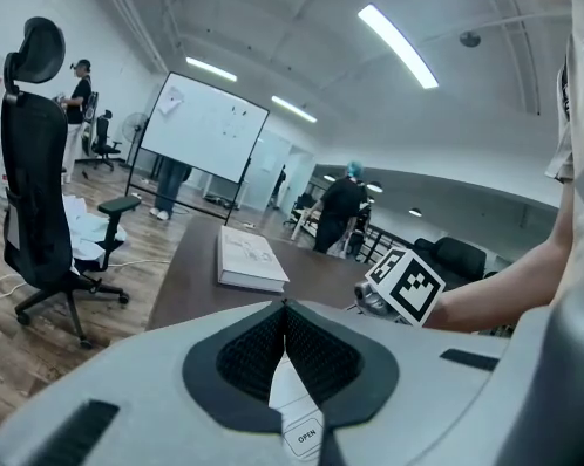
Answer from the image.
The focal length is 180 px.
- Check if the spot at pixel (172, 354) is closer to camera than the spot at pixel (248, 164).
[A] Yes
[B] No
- A
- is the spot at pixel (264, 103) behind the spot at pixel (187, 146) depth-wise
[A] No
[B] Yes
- B
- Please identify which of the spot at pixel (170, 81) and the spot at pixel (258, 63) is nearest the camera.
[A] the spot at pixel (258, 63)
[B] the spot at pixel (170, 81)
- B
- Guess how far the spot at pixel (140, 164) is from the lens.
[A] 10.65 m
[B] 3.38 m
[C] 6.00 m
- B
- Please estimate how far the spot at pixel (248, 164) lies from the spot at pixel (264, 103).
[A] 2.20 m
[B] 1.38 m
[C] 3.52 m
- C
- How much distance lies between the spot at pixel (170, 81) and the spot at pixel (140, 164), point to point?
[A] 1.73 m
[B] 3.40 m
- B
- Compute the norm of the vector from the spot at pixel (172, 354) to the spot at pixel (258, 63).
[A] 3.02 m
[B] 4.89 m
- B
